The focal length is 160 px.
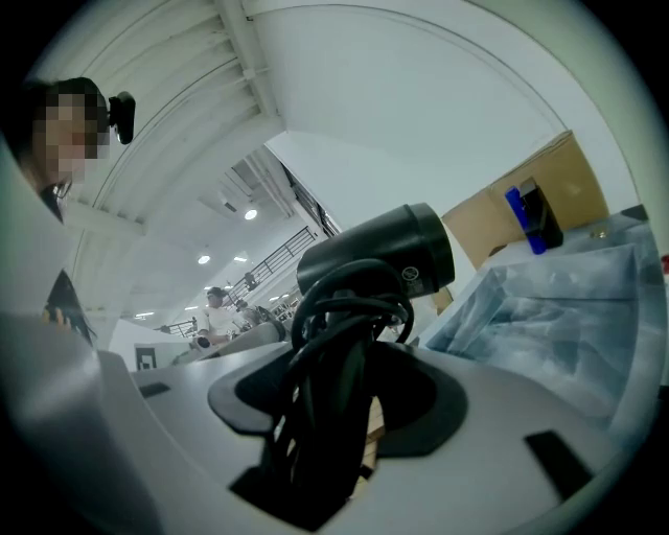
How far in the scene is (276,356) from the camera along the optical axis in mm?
79

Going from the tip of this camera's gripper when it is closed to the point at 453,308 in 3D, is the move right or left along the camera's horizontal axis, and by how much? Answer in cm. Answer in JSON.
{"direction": "right", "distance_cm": 34.9}

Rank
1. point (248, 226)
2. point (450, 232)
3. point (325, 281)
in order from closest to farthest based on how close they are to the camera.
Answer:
point (325, 281), point (450, 232), point (248, 226)

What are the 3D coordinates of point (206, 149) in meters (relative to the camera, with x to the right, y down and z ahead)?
(-1.248, -1.130, 1.073)

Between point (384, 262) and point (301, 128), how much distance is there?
161.4 centimetres

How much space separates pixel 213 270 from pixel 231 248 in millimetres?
1291

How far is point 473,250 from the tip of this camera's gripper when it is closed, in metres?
0.784

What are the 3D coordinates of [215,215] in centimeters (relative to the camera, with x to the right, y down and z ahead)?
(-411.2, -173.6, 458.3)

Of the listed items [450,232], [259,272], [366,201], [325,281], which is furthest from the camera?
[259,272]

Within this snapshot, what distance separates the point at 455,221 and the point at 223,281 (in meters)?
7.917

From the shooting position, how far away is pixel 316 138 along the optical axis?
1072 millimetres

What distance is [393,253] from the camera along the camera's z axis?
0.102 meters

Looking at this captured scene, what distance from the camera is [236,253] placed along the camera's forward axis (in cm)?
595.1

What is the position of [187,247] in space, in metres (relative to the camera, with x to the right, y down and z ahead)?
(-5.386, -0.688, 4.534)

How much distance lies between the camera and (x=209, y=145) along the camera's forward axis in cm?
106.7

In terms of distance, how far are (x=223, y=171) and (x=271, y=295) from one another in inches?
231.13

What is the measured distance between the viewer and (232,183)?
4083 millimetres

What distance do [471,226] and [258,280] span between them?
24.058ft

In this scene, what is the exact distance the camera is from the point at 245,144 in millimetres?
1222

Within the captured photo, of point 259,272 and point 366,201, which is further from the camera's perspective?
point 259,272

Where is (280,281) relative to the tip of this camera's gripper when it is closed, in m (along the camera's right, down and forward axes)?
(-2.313, 0.623, 6.449)

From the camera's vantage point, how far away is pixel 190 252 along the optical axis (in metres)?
4.727

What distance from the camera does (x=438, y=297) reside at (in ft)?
3.355

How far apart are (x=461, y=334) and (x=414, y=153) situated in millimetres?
689

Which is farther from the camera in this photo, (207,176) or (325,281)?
(207,176)

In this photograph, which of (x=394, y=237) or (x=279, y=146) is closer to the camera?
(x=394, y=237)

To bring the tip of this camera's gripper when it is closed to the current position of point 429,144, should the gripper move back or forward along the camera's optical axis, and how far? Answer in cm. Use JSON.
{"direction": "forward", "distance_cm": 34.5}
